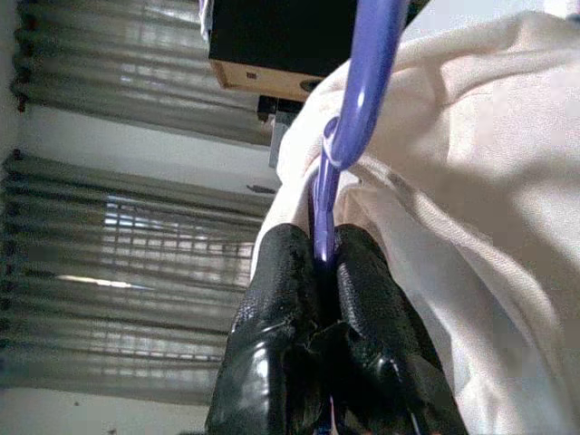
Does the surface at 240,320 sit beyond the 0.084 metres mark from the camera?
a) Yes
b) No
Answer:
b) No
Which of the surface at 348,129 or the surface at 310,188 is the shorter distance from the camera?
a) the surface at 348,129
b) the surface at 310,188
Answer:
a) the surface at 348,129
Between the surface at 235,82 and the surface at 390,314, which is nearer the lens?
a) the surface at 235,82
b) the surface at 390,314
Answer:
b) the surface at 390,314
